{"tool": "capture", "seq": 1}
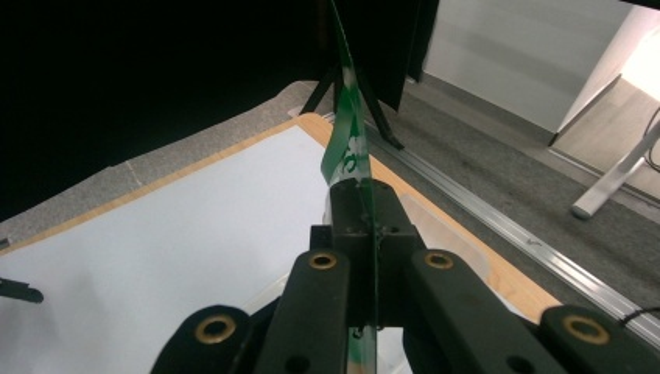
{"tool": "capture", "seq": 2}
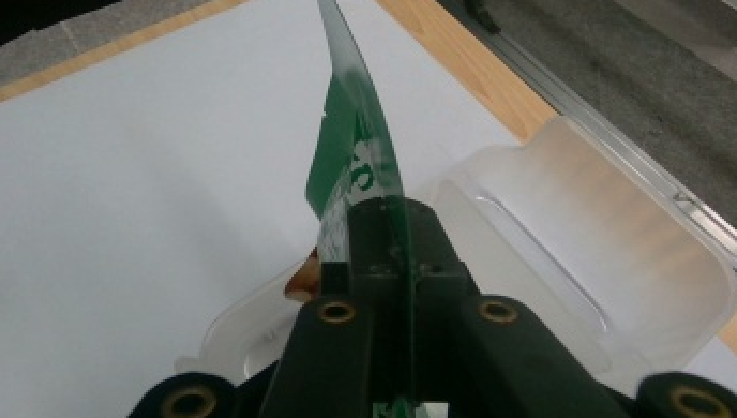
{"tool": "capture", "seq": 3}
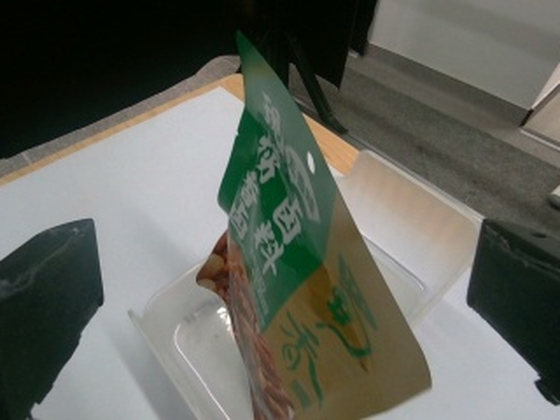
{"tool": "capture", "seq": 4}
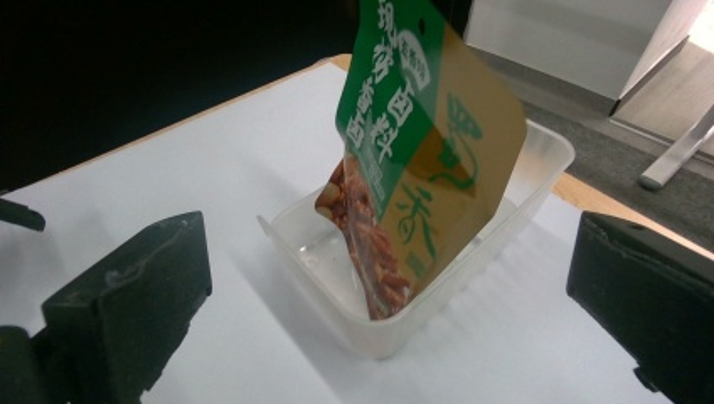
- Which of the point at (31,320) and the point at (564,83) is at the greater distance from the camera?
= point at (564,83)
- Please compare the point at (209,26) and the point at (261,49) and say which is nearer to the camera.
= point at (209,26)
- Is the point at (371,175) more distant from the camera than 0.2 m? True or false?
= True
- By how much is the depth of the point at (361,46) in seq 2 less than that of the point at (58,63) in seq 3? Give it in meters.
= 0.66
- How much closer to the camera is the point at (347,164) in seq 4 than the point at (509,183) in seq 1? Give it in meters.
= 1.11
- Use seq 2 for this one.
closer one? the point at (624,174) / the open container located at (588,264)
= point at (624,174)
